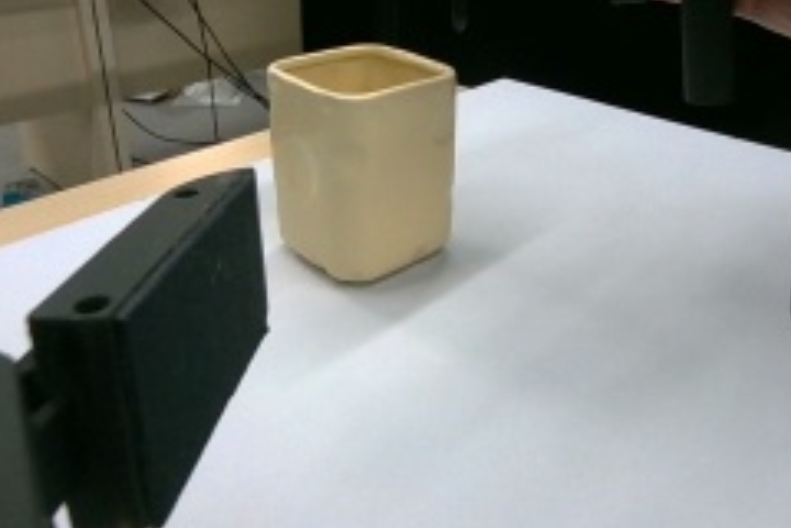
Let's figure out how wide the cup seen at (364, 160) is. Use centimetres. About 9.5 centimetres
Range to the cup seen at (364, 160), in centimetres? About 35.0 centimetres
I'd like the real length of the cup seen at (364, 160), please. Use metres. About 0.139 metres
